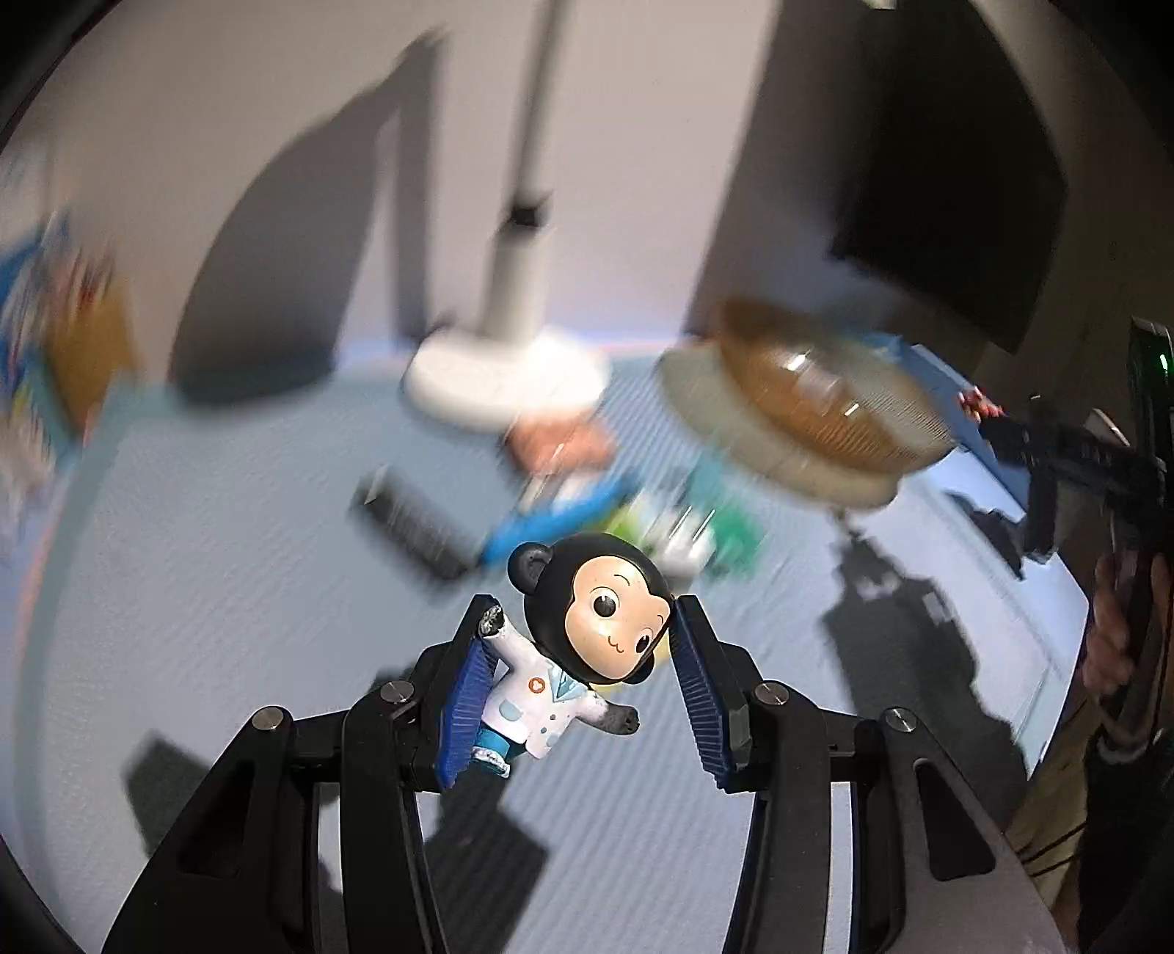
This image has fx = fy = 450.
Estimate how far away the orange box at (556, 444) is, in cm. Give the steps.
Actual span ~ 7.3 cm
Edges: (505, 449), (615, 440)
Apparent span = sqrt((615 - 505)**2 + (449 - 440)**2) = 110 px
Depth = focal length * actual span / apparent span = 450 * 7.3 / 110 = 29.9 cm
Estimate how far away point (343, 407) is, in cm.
30.0
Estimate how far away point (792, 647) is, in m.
0.221
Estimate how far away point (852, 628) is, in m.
0.235
